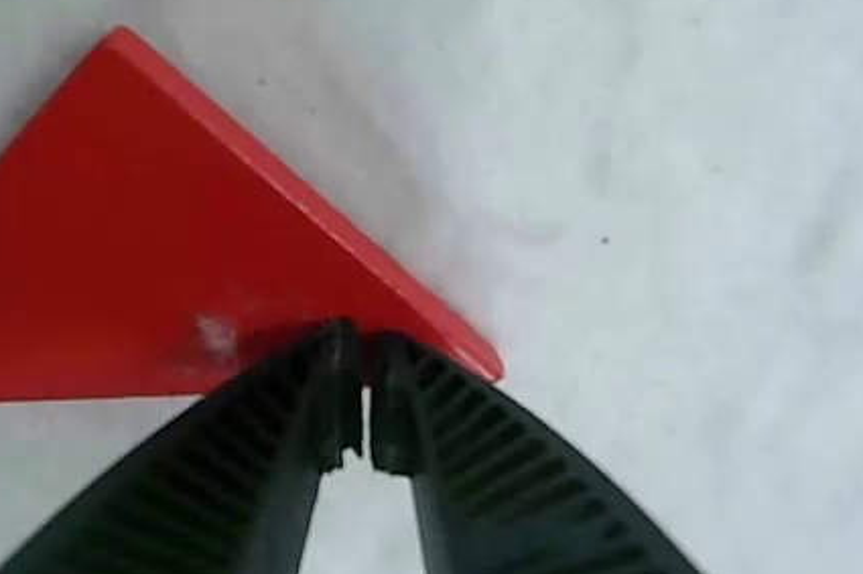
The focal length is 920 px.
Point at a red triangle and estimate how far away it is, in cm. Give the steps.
Position in the image: (118, 252)
Opposite edges: (132, 32), (148, 397)
Size in pixels = sqrt((148 - 132)^2 + (397 - 32)^2) = 365 px
Actual size: about 5.0 cm
Distance = focal length * actual size / size in pixels = 920 * 5.0 / 365 = 12.6 cm
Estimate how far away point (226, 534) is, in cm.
8.9
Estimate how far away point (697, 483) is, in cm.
13.9
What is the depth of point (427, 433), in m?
0.10
